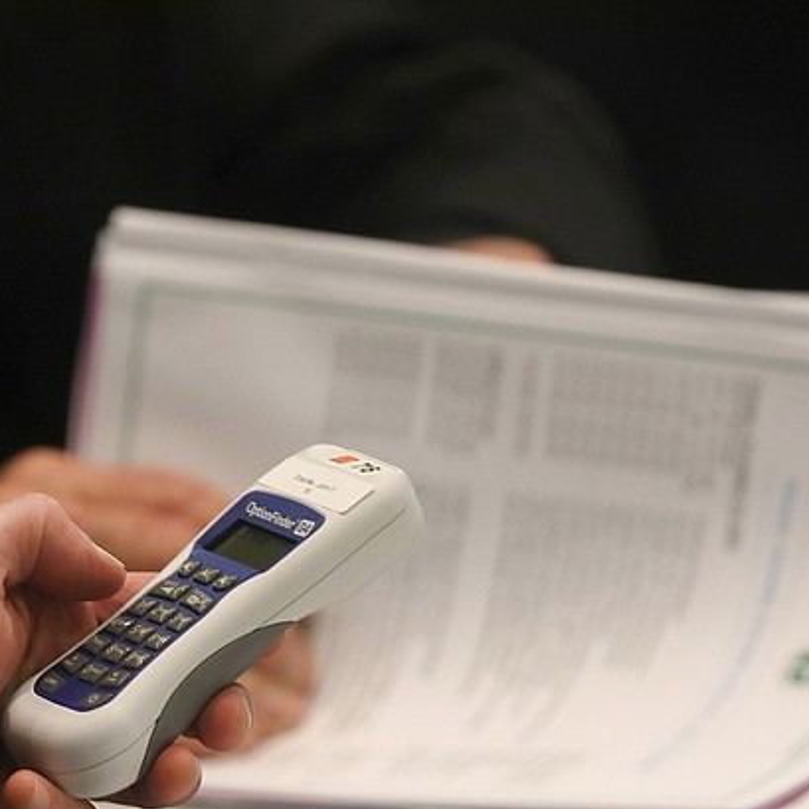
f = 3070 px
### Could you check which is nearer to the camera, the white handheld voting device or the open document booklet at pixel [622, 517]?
the white handheld voting device

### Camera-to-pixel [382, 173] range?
122.3 cm

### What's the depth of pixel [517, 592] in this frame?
92.5 cm

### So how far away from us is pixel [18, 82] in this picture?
132.3 cm

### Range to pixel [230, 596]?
74.8 cm

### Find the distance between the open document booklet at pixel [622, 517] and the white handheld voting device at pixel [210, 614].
22.3 cm

